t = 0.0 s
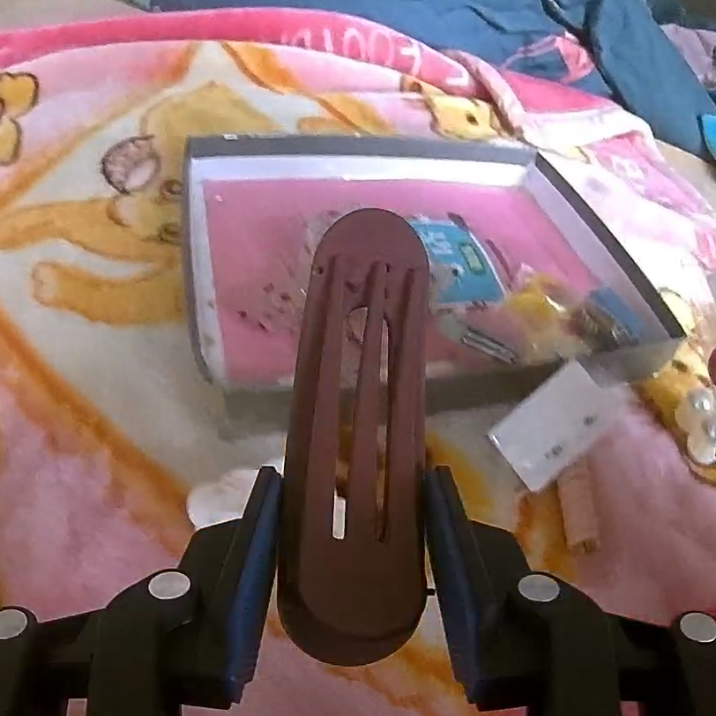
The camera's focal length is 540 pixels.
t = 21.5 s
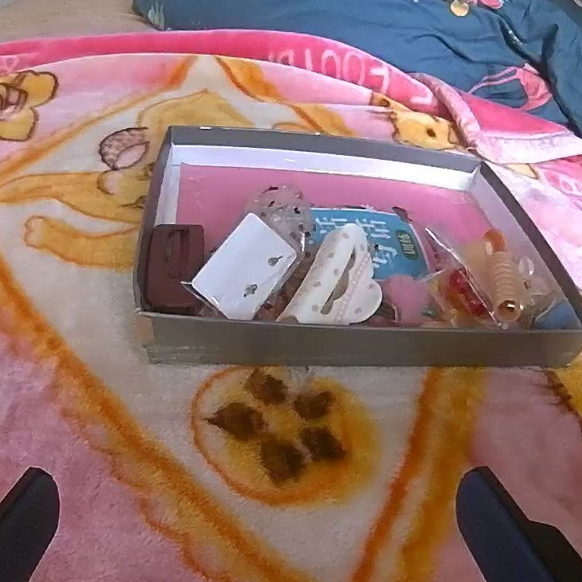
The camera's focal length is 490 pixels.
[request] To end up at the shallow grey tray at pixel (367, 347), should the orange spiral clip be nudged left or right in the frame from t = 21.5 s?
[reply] left
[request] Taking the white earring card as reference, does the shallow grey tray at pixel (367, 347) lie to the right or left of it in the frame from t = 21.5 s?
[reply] right
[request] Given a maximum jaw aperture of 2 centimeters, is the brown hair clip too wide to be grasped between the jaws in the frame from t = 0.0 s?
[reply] Yes.
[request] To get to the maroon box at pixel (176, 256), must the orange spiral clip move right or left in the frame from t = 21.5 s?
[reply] left
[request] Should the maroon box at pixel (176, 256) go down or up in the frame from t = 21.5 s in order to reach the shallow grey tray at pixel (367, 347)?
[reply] down
